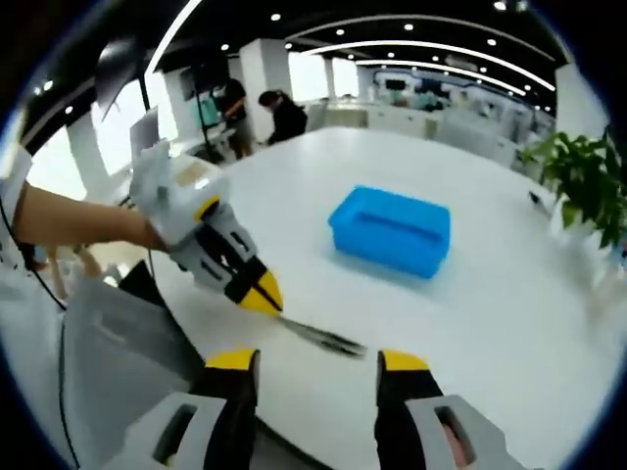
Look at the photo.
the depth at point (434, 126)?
approximately 2.107 metres

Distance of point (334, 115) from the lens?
approximately 2.870 metres

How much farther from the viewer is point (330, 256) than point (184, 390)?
approximately 0.147 metres

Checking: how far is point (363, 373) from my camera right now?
approximately 0.180 metres

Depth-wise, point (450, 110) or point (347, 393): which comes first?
point (347, 393)

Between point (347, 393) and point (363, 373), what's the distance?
approximately 0.027 metres

